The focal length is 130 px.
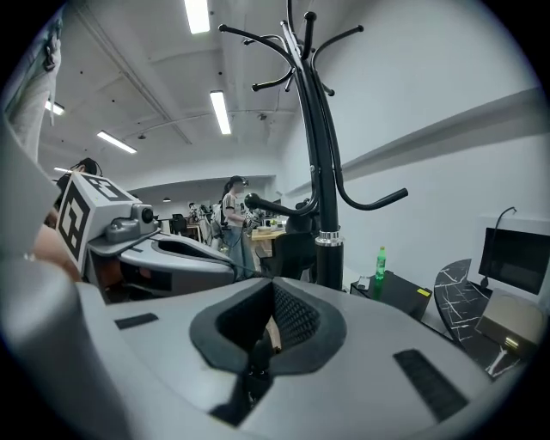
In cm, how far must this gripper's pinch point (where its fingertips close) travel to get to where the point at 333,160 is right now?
21.0

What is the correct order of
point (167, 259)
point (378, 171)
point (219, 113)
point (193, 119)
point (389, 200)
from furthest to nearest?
1. point (193, 119)
2. point (219, 113)
3. point (378, 171)
4. point (389, 200)
5. point (167, 259)

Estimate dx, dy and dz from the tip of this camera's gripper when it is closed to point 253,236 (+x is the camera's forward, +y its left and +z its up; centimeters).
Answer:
(148.1, 25.9, -20.9)

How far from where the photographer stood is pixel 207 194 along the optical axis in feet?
14.081

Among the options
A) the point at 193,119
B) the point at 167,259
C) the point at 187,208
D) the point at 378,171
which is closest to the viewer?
the point at 167,259

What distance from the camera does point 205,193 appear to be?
4.275 metres

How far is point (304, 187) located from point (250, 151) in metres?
2.252

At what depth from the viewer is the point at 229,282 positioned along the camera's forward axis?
0.349 feet

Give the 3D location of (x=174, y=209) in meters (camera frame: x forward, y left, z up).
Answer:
(4.076, 3.695, 0.238)

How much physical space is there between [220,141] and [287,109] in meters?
2.289

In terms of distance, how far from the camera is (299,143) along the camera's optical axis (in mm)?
2407

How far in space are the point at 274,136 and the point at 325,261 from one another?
3.919 metres

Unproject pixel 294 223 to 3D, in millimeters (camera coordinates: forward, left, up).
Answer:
(837, -130, -47)

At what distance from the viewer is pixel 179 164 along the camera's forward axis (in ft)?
11.149

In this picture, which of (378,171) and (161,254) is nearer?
(161,254)

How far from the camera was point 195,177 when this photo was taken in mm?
3569

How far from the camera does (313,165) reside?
0.674 ft

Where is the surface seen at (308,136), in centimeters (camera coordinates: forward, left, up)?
(20.5, -6.1, 14.1)

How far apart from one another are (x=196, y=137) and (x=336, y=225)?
4.452 m

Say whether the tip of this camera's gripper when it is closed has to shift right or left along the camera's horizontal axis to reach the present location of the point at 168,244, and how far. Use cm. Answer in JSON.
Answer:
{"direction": "left", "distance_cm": 11.0}

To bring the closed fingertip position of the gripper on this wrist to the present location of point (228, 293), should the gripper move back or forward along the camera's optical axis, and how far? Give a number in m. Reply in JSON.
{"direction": "back", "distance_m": 0.033}

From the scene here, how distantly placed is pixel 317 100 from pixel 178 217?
14.035 ft

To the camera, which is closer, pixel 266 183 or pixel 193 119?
pixel 193 119

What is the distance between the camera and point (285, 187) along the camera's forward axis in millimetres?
3694

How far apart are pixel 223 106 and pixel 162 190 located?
4054mm

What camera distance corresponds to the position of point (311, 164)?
0.678 ft

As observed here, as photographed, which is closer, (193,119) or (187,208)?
(193,119)
